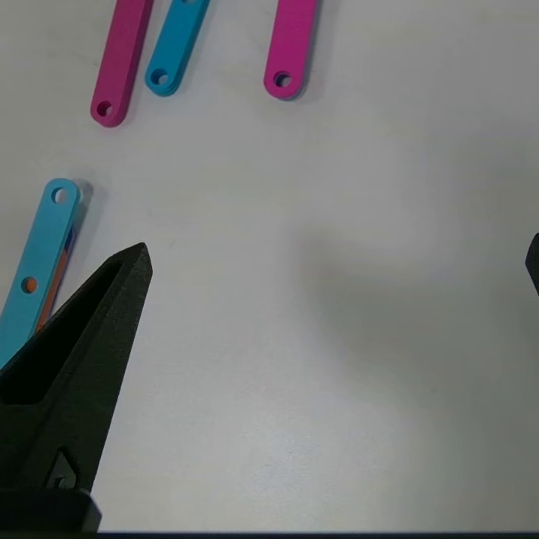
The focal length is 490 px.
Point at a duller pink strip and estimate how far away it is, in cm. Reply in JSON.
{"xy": [293, 33], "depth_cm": 25.3}
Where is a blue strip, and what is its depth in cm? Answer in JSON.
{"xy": [179, 56], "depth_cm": 26.6}
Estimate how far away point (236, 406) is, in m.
0.243
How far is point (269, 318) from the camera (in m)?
0.247
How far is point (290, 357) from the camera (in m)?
0.242
